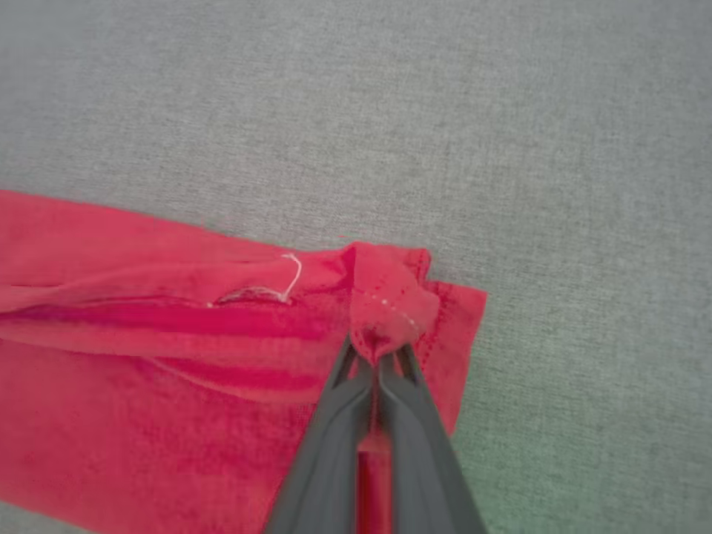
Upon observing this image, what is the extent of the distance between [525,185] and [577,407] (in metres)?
0.088

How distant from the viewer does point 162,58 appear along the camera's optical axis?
0.653 feet

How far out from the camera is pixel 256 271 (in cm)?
14.1

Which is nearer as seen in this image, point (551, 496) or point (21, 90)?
point (551, 496)

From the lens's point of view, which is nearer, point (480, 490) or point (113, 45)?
point (480, 490)

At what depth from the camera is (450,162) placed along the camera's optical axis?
6.19 inches

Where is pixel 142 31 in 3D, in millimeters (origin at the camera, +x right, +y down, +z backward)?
(-125, -137, -211)

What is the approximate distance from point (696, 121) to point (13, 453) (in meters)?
0.324

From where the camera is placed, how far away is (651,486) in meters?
0.115

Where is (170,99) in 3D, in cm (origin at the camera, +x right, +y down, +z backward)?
(-9.5, -8.6, -18.7)

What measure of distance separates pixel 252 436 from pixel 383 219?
0.097 meters

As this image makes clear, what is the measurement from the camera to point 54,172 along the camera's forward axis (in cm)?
18.0

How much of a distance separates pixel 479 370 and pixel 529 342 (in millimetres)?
21

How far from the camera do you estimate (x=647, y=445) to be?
11.9 cm

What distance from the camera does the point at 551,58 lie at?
0.571 ft

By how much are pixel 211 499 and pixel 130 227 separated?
115 millimetres

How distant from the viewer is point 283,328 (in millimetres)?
137

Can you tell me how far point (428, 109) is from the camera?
0.168 m

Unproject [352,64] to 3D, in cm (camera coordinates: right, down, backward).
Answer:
(-0.2, -10.1, -18.2)

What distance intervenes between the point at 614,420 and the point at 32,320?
230mm

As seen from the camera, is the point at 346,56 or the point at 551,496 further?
the point at 346,56
